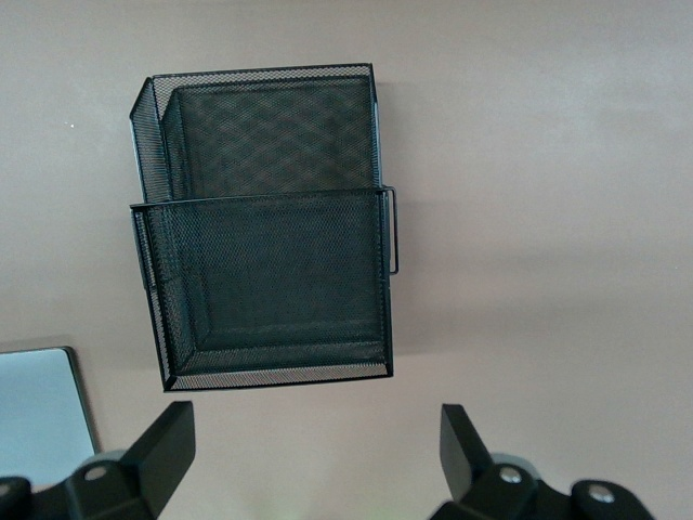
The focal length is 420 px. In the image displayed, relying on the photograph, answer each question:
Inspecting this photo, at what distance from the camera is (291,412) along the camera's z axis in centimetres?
61.7

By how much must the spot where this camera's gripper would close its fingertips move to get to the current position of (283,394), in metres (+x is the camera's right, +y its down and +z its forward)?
(-0.086, 0.135, 0.447)

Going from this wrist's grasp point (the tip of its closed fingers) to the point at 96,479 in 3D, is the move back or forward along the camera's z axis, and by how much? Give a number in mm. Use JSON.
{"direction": "back", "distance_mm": 61}

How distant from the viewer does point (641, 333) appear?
60.0 centimetres

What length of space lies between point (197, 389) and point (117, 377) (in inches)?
9.46

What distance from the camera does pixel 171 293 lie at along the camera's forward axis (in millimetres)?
469

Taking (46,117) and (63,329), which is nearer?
(46,117)

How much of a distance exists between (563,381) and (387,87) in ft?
1.600

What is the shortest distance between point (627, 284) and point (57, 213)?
2.571 feet

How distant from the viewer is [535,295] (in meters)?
0.585

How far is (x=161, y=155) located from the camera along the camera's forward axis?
467mm

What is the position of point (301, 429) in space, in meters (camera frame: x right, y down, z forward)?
(-0.071, 0.250, 0.624)

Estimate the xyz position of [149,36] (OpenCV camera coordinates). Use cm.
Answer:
(-24.3, -27.5, 50.6)

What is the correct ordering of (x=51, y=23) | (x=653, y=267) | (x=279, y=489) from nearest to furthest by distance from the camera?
(x=51, y=23), (x=653, y=267), (x=279, y=489)

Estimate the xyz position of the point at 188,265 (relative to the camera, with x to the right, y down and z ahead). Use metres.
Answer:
(-0.207, 0.006, 0.540)

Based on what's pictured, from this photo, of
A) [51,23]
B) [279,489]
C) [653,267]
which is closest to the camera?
[51,23]

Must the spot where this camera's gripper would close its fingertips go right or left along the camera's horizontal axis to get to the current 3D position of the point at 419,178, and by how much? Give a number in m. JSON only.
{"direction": "right", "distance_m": 0.103}

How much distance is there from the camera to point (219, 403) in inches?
24.11

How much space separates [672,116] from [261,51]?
20.97 inches

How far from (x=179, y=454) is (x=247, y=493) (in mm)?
599

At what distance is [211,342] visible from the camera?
0.563m

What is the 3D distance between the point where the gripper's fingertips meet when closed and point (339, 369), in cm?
29.7

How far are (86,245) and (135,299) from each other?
3.79 inches

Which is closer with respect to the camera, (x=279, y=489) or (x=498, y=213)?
(x=498, y=213)

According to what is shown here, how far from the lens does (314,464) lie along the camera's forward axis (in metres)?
0.637

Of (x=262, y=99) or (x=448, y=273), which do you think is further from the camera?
(x=448, y=273)

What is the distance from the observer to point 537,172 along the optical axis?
55.0 centimetres
